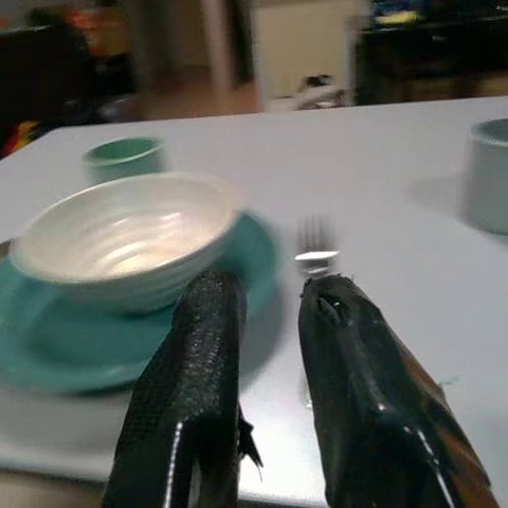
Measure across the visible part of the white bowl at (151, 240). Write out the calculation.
Actual span ≈ 14.5 cm
Opposite edges: (19, 270), (234, 222)
Span in pixels = √((234 − 19)² + (270 − 222)²) = 220 px
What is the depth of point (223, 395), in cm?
6.2
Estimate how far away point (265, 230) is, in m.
0.35
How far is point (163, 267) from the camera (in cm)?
25.5
